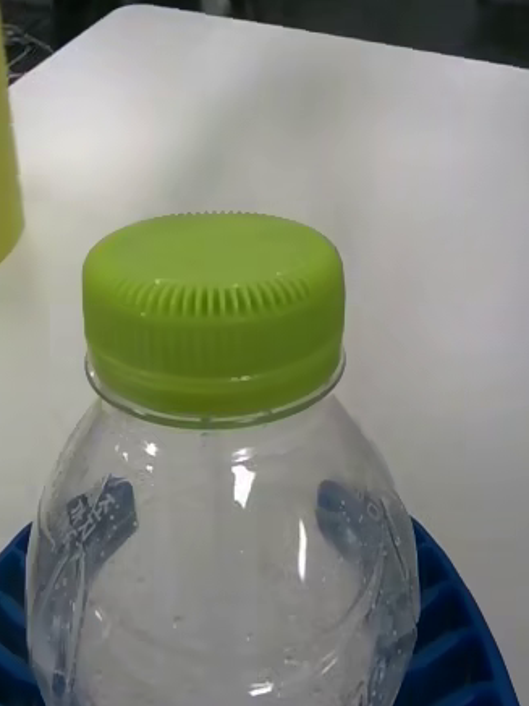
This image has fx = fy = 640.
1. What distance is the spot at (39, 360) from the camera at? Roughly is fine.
42 centimeters
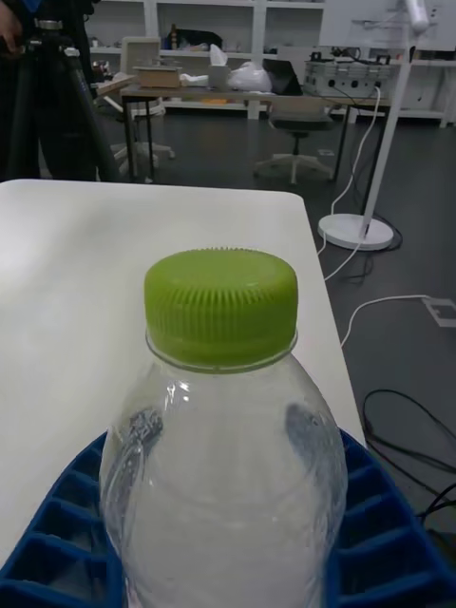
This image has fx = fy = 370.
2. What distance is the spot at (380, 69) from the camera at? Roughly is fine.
203 centimeters
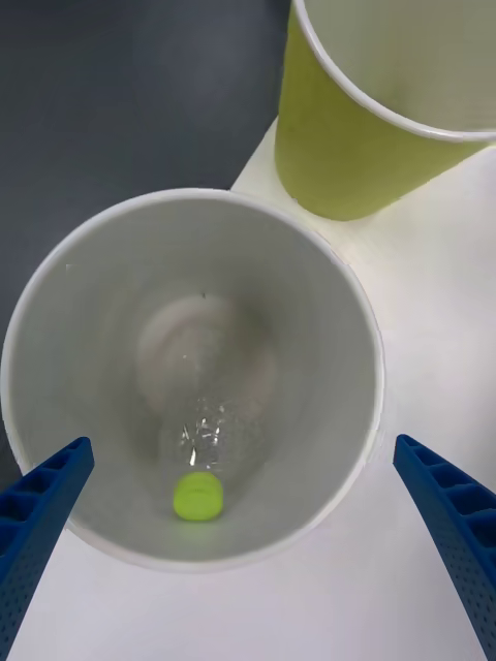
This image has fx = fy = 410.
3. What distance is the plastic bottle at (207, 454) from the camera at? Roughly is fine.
44 centimeters
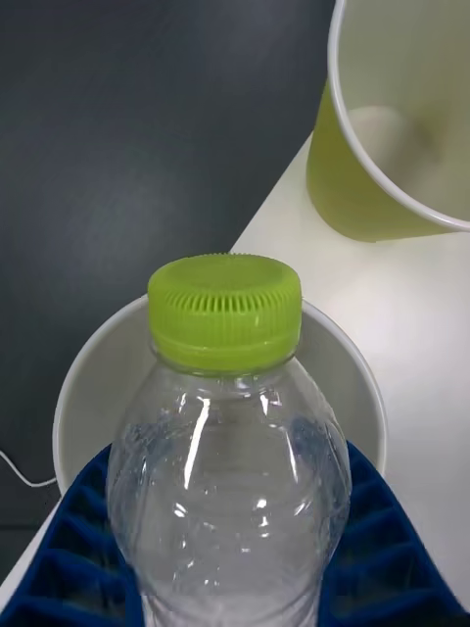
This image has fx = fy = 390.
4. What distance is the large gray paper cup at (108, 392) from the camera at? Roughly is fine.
29 centimeters
